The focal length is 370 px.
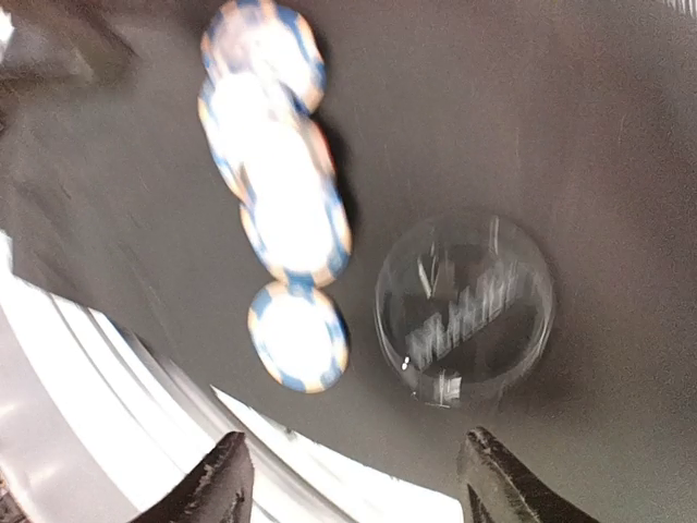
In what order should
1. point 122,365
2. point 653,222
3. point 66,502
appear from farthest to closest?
point 66,502
point 122,365
point 653,222

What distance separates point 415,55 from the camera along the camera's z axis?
0.372 feet

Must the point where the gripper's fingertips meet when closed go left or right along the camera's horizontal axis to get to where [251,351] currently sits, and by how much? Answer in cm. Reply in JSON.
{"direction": "left", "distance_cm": 4.2}

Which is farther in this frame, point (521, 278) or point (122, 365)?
point (122, 365)

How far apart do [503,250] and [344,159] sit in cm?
6.1

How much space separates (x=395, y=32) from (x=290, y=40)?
0.037 meters

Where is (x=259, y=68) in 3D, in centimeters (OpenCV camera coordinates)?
(-3.2, -6.8, 11.7)

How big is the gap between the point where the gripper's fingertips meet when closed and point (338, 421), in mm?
48

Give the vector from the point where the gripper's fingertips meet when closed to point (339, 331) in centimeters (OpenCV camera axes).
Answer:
(-0.5, -2.6, 3.9)

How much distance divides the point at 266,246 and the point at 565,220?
105 millimetres

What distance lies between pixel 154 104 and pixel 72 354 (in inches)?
6.74

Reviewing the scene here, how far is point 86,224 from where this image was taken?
6.72 inches

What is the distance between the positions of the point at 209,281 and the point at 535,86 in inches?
5.71

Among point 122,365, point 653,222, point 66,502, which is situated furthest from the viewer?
point 66,502

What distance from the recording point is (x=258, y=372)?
147 mm

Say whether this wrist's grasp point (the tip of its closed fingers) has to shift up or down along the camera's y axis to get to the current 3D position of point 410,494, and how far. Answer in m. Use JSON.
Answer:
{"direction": "down", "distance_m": 0.048}

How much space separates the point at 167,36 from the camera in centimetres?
14.2

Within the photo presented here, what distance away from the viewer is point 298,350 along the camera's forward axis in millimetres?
137

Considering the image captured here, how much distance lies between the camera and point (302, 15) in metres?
0.123

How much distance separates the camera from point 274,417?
148 millimetres

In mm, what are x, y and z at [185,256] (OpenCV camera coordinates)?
(-72, -1, 151)

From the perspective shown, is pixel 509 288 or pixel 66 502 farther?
pixel 66 502

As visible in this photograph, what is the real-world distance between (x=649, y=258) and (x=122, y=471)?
0.316 m

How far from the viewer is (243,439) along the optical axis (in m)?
0.084

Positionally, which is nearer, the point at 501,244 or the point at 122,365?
the point at 501,244

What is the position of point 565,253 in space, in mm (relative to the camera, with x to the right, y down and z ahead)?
(71, -2, 108)

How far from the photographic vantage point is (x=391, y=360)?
0.129 m
